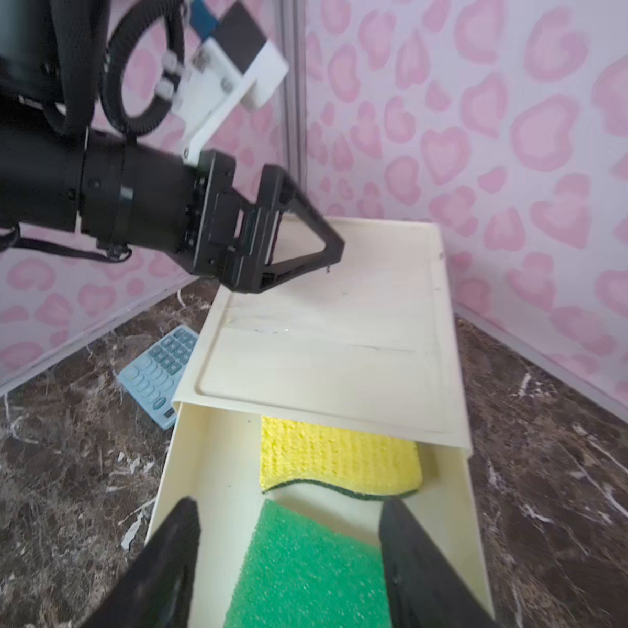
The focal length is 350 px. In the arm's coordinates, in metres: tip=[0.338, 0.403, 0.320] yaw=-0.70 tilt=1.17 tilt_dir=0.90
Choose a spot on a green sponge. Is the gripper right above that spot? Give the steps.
Green sponge: pixel (304, 570)
Spot straight below the gripper: (305, 583)
Offset right in the image ≈ 0.000 m
Offset up in the image ≈ 0.006 m
Image right, in the arm's axes = (cos(yaw), sin(yaw)) = (cos(-0.70), sin(-0.70)) = (0.765, -0.644)
Image up, in the arm's axes = (-sin(yaw), cos(yaw)) = (0.644, 0.765)
Move = offset right × image right + offset up × image up = 0.000 × (0.765, -0.644) + 0.006 × (0.644, 0.765) = (0.004, 0.005) m
New position = tip + move = (0.338, 0.403) + (0.004, 0.005) = (0.342, 0.408) m
Distance to move = √(0.004² + 0.005²) = 0.006 m
Lined up (within 0.02 m)? 0.006 < 0.02, so yes
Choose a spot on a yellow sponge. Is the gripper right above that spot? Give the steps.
Yellow sponge: pixel (338, 457)
Spot straight below the gripper: (305, 583)
Offset right in the image ≈ 0.025 m
Offset up in the image ≈ 0.065 m
Image right, in the arm's axes = (cos(yaw), sin(yaw)) = (cos(-0.70), sin(-0.70)) = (0.765, -0.644)
Image up, in the arm's axes = (-sin(yaw), cos(yaw)) = (0.644, 0.765)
Move = offset right × image right + offset up × image up = 0.025 × (0.765, -0.644) + 0.065 × (0.644, 0.765) = (0.061, 0.034) m
New position = tip + move = (0.338, 0.403) + (0.061, 0.034) = (0.399, 0.437) m
Distance to move = √(0.061² + 0.034²) = 0.070 m
Lined up (within 0.02 m)? 0.070 ≥ 0.02, so no
